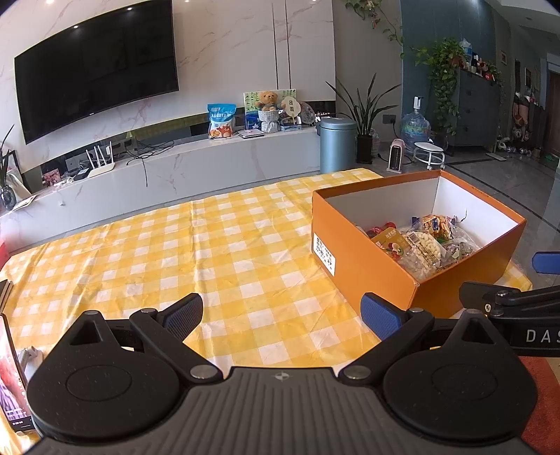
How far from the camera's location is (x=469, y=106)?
191.6cm

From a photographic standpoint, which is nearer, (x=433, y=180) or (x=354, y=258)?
(x=354, y=258)

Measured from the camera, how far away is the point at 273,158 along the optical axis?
166.6 cm

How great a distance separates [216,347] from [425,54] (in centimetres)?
264.0

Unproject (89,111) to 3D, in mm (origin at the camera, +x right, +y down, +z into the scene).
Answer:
(-1215, -773, 1184)

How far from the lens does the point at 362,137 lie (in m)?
1.861

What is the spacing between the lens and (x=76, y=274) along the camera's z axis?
1.242 ft

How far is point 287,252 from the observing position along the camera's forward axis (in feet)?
1.349

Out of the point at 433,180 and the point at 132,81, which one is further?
the point at 132,81

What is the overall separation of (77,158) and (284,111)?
152.3 centimetres

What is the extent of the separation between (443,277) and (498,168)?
2.879m

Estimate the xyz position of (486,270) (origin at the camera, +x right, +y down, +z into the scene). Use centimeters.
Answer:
(25.7, 4.6, 25.0)

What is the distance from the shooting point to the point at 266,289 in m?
0.348

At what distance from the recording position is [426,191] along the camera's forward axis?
1.407 feet

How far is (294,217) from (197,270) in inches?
8.33

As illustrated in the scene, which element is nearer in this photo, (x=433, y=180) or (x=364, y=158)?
(x=433, y=180)

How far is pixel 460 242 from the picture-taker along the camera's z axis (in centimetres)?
32.9

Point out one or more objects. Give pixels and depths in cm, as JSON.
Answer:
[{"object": "yellow-and-white checked cloth", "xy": [224, 252], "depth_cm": 42.0}, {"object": "white printed label", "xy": [323, 252], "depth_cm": 34.3}]
